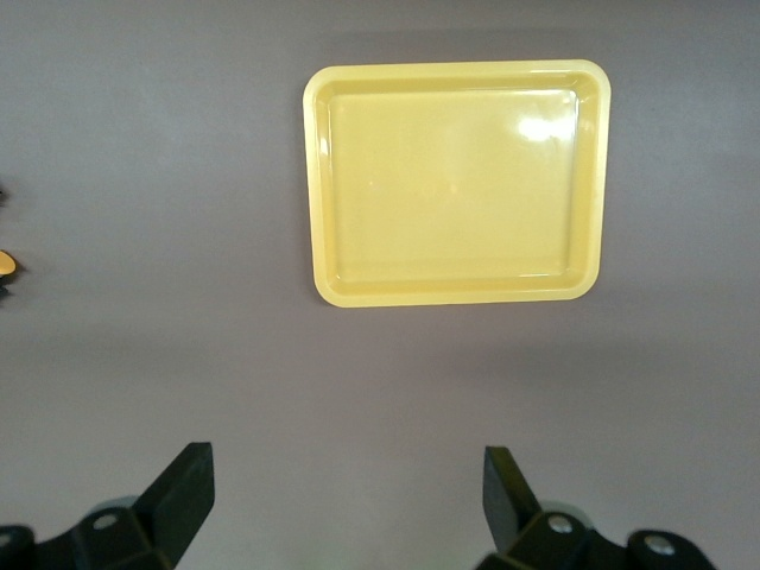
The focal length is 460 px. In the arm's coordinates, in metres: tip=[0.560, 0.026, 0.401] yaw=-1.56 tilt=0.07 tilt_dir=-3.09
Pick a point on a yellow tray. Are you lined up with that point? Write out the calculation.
Yellow tray: at (457, 172)
Where the gripper would land: (369, 272)
Offset right in the picture ≈ 0.104 m
Offset up in the picture ≈ 0.118 m
Picture right, in the arm's axes = (cos(yaw), sin(yaw)) = (cos(-1.56), sin(-1.56)) = (0.011, -1.000)
Picture up, in the arm's axes = (-sin(yaw), cos(yaw)) = (1.000, 0.011)
Move = offset right × picture right + offset up × picture up = 0.104 × (0.011, -1.000) + 0.118 × (1.000, 0.011) = (0.119, -0.103) m
New position = tip + move = (0.560, 0.026) + (0.119, -0.103) = (0.679, -0.077) m
Distance to move = √(0.119² + (-0.103)²) = 0.157 m
Lined up (within 0.02 m)? 0.157 ≥ 0.02, so no
